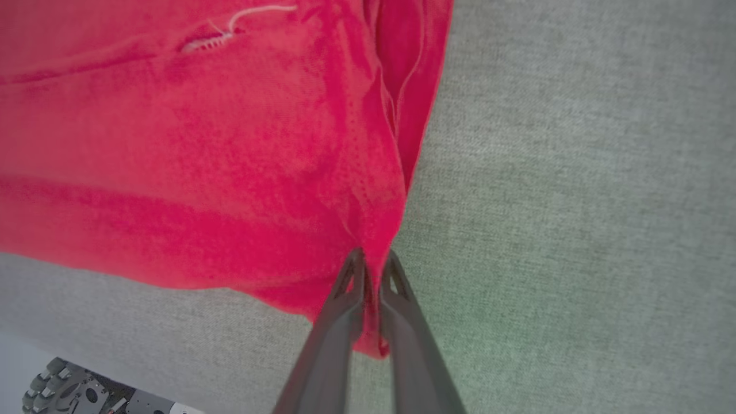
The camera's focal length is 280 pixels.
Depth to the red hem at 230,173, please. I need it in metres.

~0.105 metres

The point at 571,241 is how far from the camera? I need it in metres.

~0.095 metres

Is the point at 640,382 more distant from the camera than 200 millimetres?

no

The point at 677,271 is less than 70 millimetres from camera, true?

no

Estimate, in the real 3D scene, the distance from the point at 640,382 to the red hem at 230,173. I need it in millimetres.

~171 millimetres

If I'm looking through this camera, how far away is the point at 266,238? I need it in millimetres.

~109 millimetres

